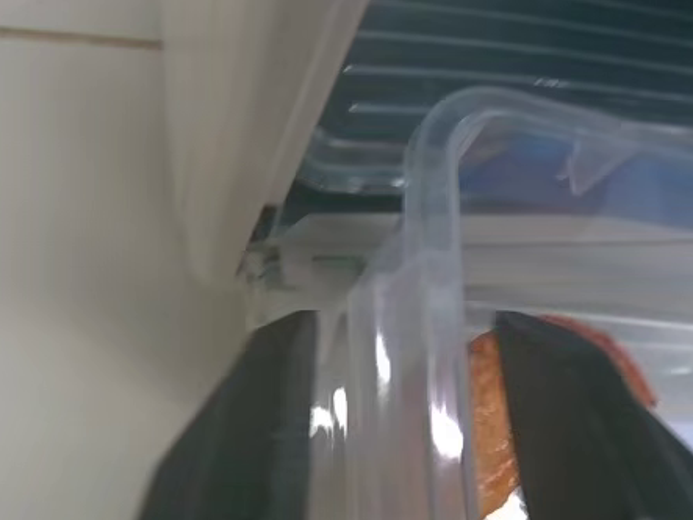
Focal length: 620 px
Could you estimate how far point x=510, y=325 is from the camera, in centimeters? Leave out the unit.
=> 8.9
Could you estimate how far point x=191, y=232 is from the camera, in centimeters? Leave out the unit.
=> 16.7
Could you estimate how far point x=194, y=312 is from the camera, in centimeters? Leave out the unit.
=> 16.4
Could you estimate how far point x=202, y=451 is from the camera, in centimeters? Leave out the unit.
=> 6.5
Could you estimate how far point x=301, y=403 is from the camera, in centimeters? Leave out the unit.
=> 7.5
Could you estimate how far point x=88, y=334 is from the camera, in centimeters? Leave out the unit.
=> 16.0
